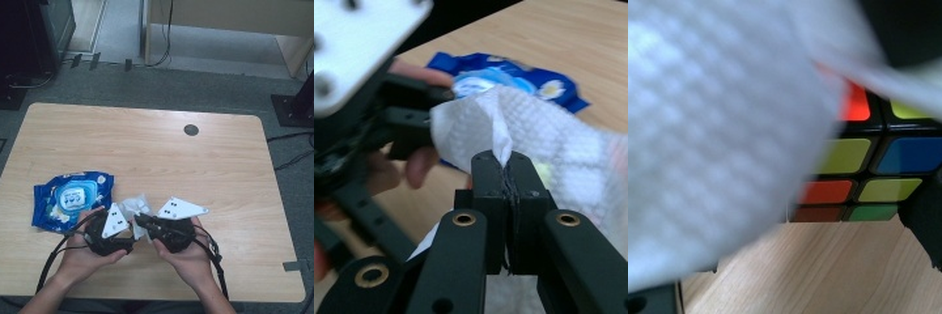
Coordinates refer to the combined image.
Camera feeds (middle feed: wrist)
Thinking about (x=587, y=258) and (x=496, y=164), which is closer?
(x=587, y=258)

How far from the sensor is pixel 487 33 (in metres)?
0.470

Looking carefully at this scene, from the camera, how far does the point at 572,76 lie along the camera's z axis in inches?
13.80

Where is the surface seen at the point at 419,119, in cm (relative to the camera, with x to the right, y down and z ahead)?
(-2.5, -1.8, 13.7)

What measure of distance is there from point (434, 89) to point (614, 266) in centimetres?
12.2

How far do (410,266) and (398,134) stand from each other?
7.9 centimetres

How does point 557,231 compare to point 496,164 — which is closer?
point 557,231

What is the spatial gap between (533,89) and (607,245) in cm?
22.7

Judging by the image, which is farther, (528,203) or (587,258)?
(528,203)

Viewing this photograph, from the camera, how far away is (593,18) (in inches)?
17.72

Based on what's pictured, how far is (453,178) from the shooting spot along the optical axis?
0.880ft

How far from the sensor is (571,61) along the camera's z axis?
0.375 meters

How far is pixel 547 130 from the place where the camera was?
0.130 m

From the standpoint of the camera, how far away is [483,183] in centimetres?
9.8

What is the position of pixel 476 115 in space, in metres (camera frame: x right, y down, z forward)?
(0.003, -0.019, 0.133)

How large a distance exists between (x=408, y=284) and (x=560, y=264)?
0.124 feet

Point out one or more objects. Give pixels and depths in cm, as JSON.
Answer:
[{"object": "white wet wipe", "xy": [564, 153], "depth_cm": 12.8}]

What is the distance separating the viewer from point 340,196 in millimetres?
95
